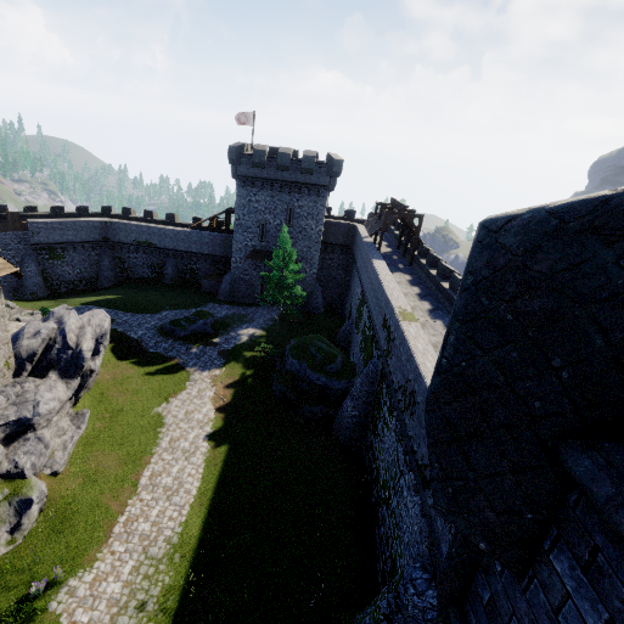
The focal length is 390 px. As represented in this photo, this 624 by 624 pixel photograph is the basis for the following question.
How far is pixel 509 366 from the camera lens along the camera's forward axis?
2.03 metres

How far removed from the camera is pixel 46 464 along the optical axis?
18456 millimetres

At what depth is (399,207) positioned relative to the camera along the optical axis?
106 ft

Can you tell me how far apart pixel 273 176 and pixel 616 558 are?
41.9 m

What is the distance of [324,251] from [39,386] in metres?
33.0

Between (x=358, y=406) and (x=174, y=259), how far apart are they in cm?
3316

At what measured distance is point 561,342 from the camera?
1846 mm

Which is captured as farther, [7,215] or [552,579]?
[7,215]

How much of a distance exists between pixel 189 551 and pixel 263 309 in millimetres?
29345

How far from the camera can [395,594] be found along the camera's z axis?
12.4 meters

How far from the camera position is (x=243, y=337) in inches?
1447

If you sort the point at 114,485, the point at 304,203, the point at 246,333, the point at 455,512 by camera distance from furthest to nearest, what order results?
1. the point at 304,203
2. the point at 246,333
3. the point at 114,485
4. the point at 455,512

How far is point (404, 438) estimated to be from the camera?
15698 mm

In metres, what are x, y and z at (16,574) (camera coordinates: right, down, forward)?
(-11.79, 10.44, 14.88)

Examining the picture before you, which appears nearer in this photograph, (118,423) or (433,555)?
(433,555)

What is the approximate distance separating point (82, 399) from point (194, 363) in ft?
30.5

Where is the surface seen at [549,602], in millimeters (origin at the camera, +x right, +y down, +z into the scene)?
(1121, 1380, 1968)

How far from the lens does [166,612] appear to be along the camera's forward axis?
14803 mm

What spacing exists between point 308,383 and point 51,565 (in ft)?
57.7

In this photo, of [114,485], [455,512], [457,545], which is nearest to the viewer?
[455,512]

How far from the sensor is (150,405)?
25550mm

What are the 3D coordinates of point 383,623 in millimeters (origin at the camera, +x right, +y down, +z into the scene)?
(2171, 9604, 12417)

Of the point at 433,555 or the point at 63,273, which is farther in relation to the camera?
the point at 63,273
